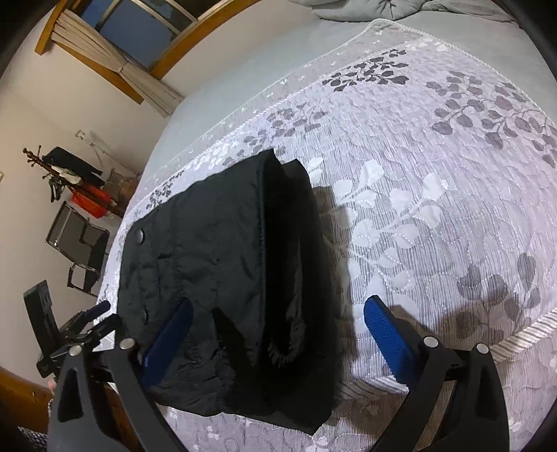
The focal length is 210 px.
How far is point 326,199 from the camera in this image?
0.21 meters

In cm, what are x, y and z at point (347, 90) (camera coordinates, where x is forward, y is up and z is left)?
(27.7, 24.2, -11.6)

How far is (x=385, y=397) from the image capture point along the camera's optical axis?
0.11 meters

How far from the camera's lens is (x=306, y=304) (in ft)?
0.41

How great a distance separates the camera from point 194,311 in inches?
5.64

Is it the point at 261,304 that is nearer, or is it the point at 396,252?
the point at 261,304

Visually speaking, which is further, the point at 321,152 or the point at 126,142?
the point at 126,142

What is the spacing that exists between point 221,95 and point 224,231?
89.9cm

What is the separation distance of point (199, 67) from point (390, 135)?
2157 mm

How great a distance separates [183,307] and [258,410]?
0.261 feet

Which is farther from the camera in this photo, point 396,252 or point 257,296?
point 396,252

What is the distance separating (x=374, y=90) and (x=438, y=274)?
27.5cm

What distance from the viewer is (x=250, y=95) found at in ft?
1.79

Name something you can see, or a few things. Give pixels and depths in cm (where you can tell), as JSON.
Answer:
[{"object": "chair", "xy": [80, 243]}, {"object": "pants", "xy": [216, 278], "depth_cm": 13.5}]

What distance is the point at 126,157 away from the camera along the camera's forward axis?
2.27m

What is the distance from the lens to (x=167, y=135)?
3.342 feet

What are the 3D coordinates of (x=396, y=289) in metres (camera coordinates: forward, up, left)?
(0.138, -0.038, -0.088)

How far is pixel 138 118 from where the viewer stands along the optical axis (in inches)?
72.52
